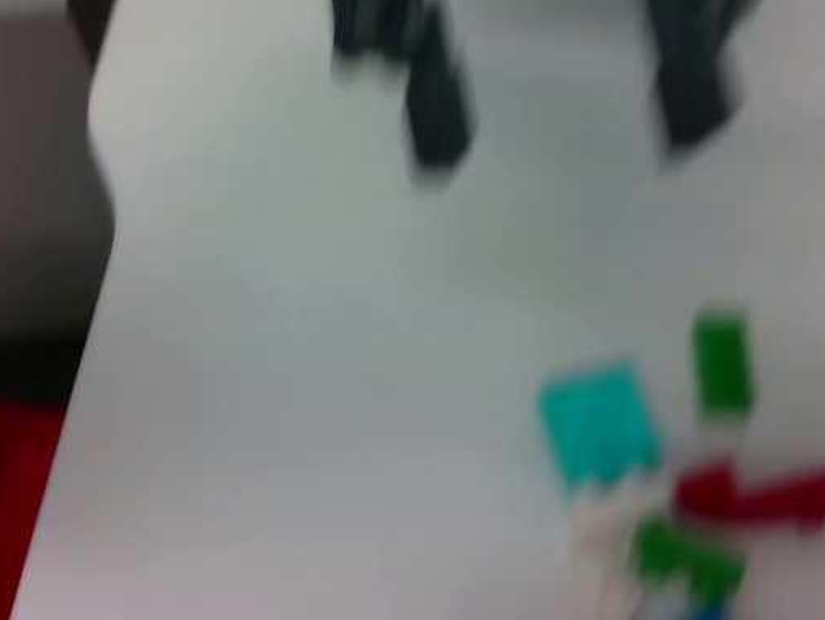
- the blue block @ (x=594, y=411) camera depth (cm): 35
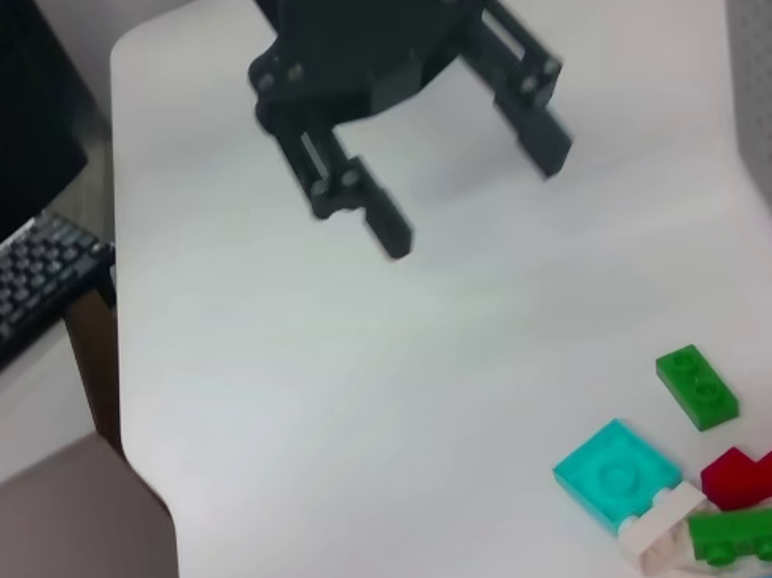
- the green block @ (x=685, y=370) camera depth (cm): 37
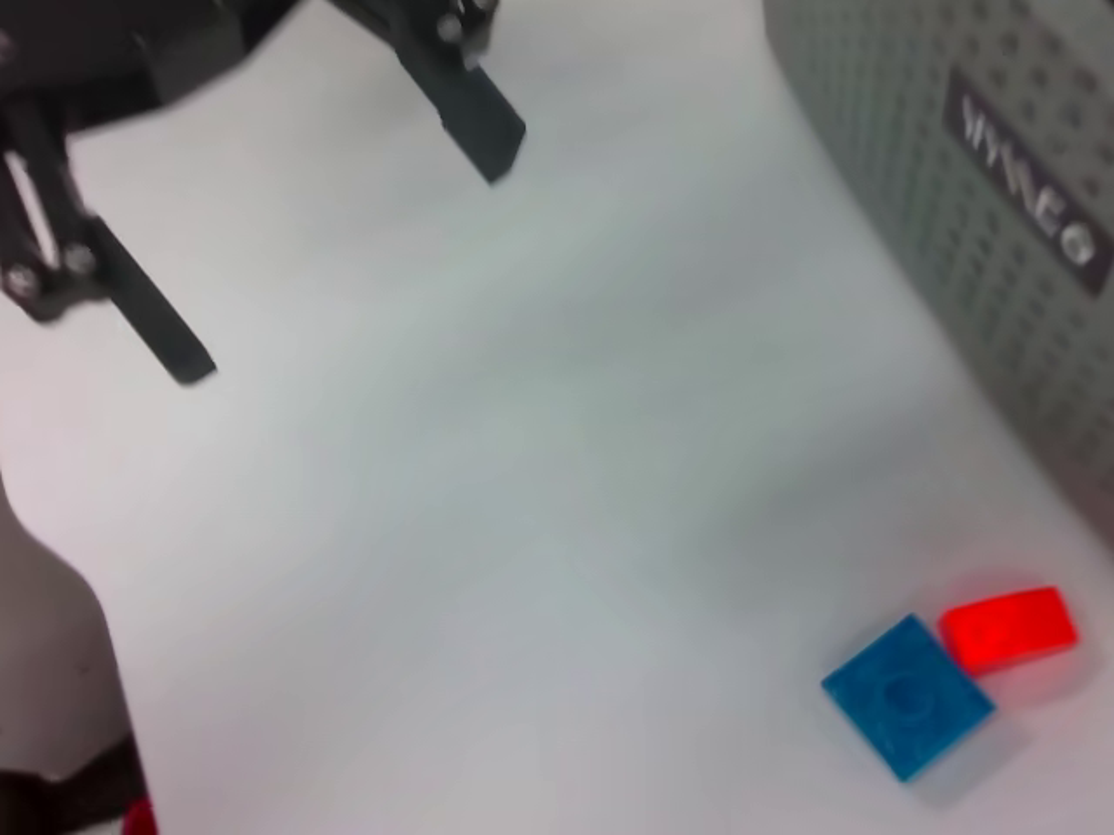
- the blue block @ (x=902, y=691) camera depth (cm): 28
